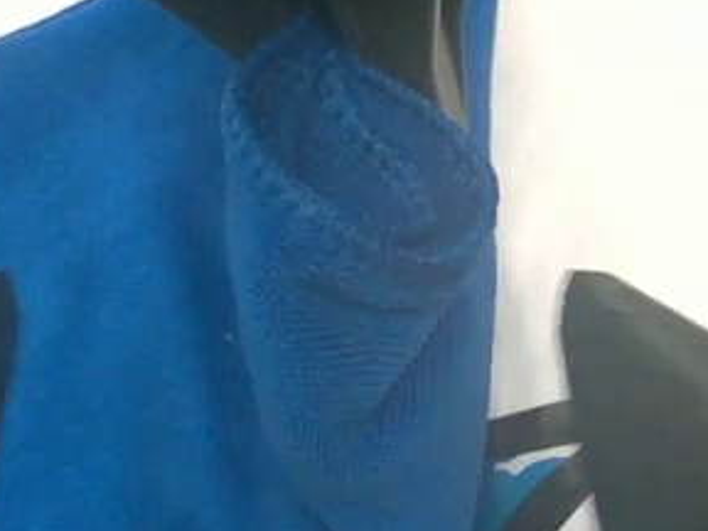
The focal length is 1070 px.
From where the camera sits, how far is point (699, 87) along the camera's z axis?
21.7 cm

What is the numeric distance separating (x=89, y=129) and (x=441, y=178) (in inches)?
4.47

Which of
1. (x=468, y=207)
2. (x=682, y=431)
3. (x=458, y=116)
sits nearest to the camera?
(x=682, y=431)

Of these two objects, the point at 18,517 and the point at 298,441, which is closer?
the point at 298,441

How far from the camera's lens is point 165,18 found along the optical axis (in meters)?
0.239

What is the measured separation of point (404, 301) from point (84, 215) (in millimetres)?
108

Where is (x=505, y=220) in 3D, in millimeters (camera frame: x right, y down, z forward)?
(30, -10, 217)

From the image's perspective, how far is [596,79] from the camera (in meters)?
0.220

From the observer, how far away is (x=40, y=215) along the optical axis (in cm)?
23.4

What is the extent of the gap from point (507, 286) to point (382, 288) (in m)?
0.076

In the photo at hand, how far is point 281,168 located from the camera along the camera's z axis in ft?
0.457

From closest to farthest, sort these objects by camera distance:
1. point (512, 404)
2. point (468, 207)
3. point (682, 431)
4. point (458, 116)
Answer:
point (682, 431) → point (468, 207) → point (458, 116) → point (512, 404)

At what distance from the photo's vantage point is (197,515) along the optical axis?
204 millimetres

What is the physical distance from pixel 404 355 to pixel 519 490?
61 millimetres

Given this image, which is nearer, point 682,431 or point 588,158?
point 682,431

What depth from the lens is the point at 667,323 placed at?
0.399ft

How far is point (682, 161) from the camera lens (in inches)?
8.42

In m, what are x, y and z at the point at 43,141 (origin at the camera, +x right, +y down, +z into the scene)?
(-0.071, -0.029, 0.239)

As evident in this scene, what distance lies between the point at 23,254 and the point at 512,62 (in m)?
0.114

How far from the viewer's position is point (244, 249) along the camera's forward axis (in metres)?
0.144

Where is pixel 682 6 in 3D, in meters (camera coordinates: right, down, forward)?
(0.068, -0.054, 0.221)

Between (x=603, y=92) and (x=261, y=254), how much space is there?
0.107 m
